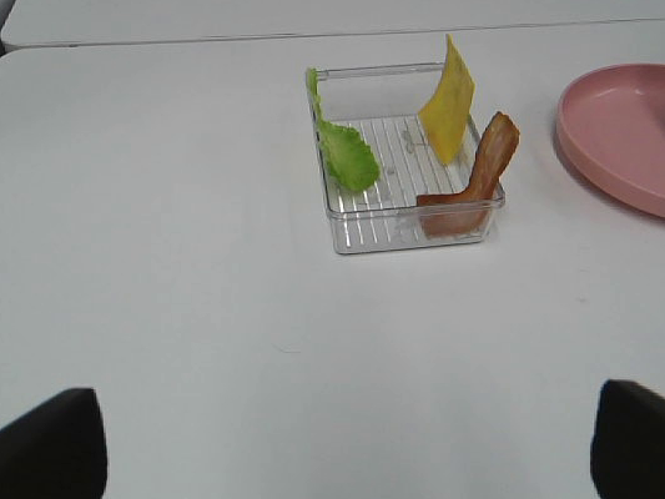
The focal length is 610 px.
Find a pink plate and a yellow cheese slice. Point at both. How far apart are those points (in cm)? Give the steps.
Pink plate: pixel (656, 134), depth: about 57.7 cm
Yellow cheese slice: pixel (443, 117), depth: about 55.3 cm
Difference in the image plane: about 20.2 cm
Depth difference = 57.7 - 55.3 = 2.4 cm
Straight-line distance = sqrt(difference in the image plane^2 + depth difference^2) = sqrt(20.2^2 + 2.4^2) = 20.3 cm
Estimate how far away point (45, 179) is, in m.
0.529
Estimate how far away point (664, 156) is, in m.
0.556
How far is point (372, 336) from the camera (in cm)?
42.9
